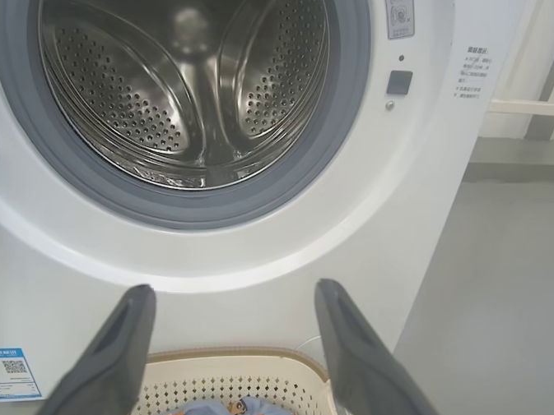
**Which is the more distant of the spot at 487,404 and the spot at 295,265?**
spot at 487,404

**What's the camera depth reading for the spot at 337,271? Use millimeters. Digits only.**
480

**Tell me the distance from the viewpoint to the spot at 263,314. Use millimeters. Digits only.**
495

